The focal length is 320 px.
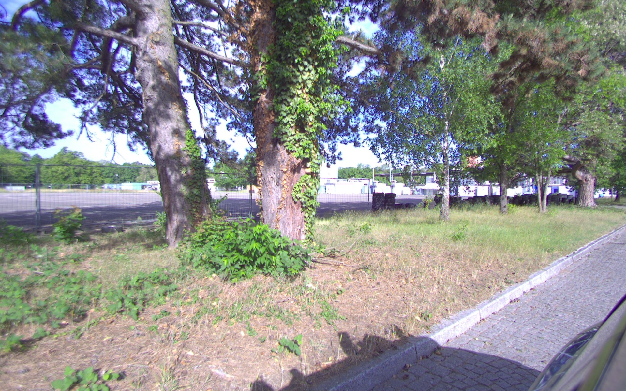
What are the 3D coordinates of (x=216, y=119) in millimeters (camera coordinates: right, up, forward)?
(-3392, 2567, 11942)

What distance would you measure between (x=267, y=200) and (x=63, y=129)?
1061 centimetres

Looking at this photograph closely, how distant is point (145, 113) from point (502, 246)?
712cm

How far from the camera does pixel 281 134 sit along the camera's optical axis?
15.2 ft

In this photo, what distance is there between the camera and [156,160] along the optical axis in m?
5.84

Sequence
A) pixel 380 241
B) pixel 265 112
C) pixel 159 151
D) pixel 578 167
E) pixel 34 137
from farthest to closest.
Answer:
pixel 578 167
pixel 34 137
pixel 380 241
pixel 159 151
pixel 265 112

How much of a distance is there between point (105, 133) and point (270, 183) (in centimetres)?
1010

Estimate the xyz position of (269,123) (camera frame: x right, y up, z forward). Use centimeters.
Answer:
(-59, 98, 482)

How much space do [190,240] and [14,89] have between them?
8387 mm

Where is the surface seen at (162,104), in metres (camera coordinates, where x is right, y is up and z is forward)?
(-2.63, 1.51, 5.81)

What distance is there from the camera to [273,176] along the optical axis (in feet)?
15.2

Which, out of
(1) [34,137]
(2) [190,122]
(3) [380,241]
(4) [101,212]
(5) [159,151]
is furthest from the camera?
(4) [101,212]

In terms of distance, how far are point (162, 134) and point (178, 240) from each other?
6.63 feet

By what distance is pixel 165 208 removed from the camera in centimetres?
585

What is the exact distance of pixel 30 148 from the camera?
406 inches

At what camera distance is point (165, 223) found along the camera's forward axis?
5.88 metres

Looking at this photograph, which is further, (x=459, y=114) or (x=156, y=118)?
(x=459, y=114)

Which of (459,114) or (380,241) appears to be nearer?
(380,241)

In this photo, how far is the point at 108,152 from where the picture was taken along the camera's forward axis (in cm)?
1077

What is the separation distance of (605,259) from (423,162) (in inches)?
348

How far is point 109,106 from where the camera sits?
502 inches

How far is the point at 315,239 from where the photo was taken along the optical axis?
6.77m

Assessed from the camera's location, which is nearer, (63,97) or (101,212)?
(63,97)
